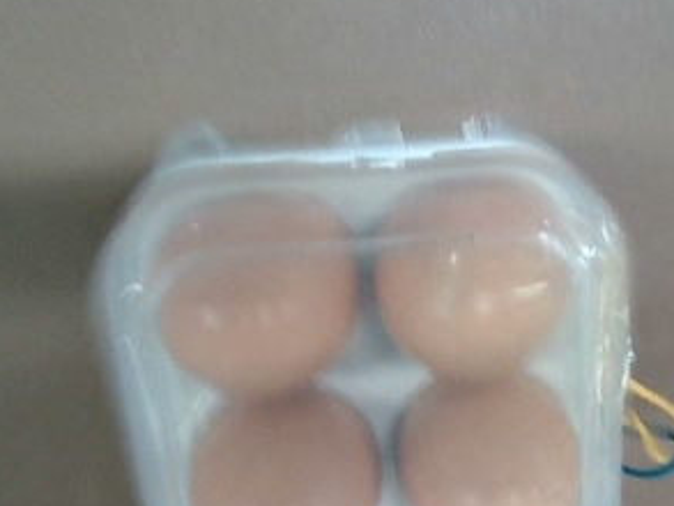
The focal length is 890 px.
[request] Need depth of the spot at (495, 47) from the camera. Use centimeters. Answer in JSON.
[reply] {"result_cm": 21.9}
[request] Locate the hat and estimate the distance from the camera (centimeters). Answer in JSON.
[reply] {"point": null, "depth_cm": null}
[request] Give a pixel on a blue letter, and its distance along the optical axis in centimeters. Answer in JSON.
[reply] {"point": null, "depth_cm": null}
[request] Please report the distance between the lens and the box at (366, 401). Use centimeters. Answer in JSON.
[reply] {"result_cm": 19.7}
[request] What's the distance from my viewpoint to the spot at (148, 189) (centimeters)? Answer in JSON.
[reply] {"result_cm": 21.0}
